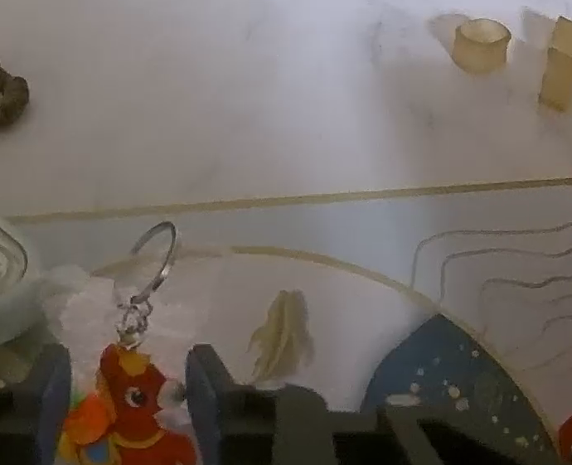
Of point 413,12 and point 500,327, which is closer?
point 500,327

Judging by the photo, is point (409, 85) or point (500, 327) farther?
point (409, 85)

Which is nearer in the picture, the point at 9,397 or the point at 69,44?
the point at 9,397

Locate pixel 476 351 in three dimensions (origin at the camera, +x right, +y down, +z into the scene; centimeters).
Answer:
(7.1, 4.2, 21.7)

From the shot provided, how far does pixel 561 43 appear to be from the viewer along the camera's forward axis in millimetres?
301

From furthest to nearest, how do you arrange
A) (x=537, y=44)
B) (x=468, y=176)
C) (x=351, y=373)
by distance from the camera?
1. (x=537, y=44)
2. (x=468, y=176)
3. (x=351, y=373)

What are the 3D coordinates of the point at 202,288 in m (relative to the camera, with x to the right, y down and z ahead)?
(-0.030, 0.020, 0.225)

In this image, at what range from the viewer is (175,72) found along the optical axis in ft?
0.95

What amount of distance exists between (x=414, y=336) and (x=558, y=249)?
7.9 cm

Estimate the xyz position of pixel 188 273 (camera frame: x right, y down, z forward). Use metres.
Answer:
(-0.036, 0.015, 0.227)

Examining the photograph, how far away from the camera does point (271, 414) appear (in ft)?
0.33

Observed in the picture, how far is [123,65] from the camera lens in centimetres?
29.0

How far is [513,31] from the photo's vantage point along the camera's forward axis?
0.32 metres

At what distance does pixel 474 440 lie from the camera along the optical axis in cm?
8.4

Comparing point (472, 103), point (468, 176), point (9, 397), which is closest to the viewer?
point (9, 397)

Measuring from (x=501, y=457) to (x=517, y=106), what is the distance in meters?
0.24

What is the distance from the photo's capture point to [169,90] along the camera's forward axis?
0.28 m

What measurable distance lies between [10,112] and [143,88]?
64 mm

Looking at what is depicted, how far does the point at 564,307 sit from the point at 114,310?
0.17m

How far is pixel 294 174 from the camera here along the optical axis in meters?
0.26

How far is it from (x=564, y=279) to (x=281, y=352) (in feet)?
0.40

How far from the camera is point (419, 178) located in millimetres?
260

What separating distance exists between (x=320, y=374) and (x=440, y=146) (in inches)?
4.70
